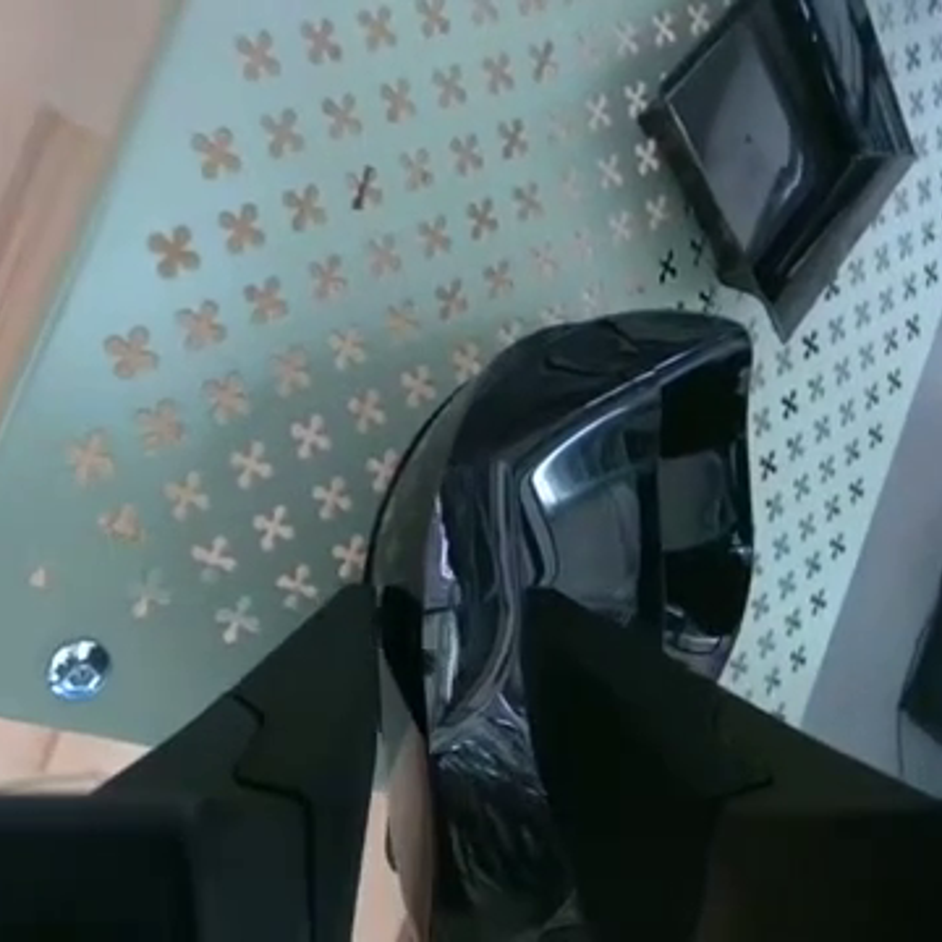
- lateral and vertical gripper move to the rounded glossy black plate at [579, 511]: Right: 18 mm / up: 11 mm
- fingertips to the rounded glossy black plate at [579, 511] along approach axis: 13 mm
